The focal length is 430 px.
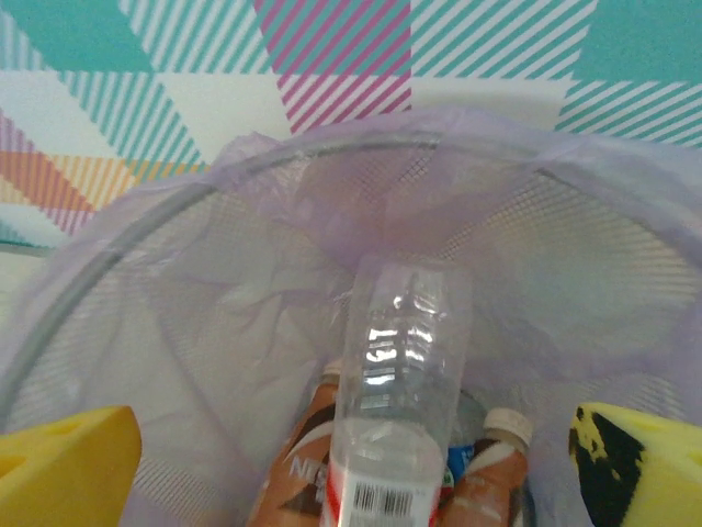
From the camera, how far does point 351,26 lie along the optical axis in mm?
235

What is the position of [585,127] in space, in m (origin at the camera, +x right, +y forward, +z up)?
(0.144, 0.256, 0.082)

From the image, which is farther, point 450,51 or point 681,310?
point 450,51

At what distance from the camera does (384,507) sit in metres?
0.210

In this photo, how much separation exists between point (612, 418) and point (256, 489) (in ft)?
0.858

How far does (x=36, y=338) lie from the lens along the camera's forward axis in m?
0.159

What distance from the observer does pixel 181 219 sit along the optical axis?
0.612 feet

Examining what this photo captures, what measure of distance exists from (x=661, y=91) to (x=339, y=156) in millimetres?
181

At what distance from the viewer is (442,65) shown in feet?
0.796

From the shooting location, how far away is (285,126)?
12.16 inches

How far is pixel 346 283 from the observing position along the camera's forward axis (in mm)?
244

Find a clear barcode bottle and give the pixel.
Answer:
(395,363)

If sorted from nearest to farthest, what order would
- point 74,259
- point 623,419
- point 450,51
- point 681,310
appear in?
point 623,419 < point 681,310 < point 74,259 < point 450,51

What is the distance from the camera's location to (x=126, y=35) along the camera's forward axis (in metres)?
0.272

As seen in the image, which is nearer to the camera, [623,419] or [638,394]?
[623,419]

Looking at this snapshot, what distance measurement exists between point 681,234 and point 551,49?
13.2cm

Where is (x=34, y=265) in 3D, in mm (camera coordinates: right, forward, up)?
(-406, 557, 0)

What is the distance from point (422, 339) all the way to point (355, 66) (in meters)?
0.164
